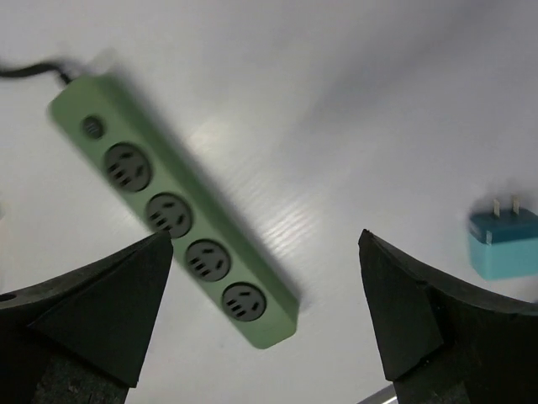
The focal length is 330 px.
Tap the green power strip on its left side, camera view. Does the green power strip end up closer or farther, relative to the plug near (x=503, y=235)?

closer

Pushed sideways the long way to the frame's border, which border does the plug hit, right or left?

left

